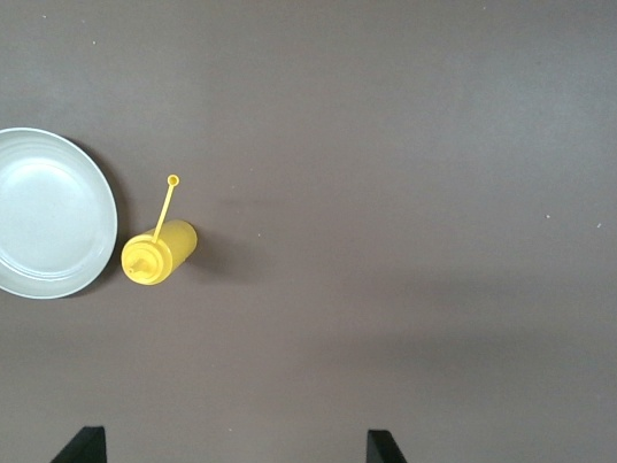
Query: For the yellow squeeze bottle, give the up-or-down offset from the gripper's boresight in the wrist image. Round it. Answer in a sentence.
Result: The vertical component of the yellow squeeze bottle's offset from the gripper axis, in the wrist image, is 5 cm up.
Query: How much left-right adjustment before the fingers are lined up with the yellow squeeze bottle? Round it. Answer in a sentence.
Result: The left/right displacement of the yellow squeeze bottle relative to the tool tip is 9 cm to the left.
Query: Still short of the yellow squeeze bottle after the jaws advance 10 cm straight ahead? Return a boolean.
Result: true
